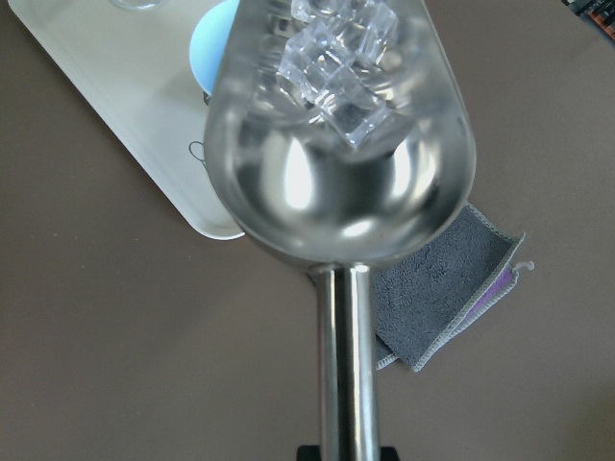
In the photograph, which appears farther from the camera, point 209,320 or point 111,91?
point 111,91

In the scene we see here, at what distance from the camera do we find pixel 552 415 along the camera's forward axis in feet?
1.08

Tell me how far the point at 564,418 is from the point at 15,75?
519mm

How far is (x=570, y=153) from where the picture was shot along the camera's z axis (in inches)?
13.97

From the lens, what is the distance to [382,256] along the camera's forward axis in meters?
0.11

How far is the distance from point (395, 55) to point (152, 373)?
306 mm

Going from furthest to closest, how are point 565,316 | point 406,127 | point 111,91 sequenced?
point 111,91 → point 565,316 → point 406,127

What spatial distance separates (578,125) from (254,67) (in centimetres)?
33.1

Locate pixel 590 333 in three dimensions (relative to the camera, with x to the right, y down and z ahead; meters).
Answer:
(0.214, 0.080, 0.337)

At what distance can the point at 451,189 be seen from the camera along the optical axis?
12.0cm

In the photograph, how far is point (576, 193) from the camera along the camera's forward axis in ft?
1.15

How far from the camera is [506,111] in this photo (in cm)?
36.1

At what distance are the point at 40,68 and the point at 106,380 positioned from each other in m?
0.27

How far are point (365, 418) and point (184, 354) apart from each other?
0.27 meters

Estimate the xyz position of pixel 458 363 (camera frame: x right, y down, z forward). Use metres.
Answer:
(0.114, 0.102, 0.337)

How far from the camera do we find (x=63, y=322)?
0.35 meters

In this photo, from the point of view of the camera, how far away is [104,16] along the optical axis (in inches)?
14.91

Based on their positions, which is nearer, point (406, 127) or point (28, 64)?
point (406, 127)

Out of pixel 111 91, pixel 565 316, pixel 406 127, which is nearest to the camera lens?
pixel 406 127

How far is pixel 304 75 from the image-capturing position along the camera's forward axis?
0.394 feet

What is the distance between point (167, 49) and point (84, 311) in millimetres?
225

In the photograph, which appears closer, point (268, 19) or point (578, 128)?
point (268, 19)

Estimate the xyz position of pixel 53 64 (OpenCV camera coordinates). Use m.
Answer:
(-0.217, -0.140, 0.377)
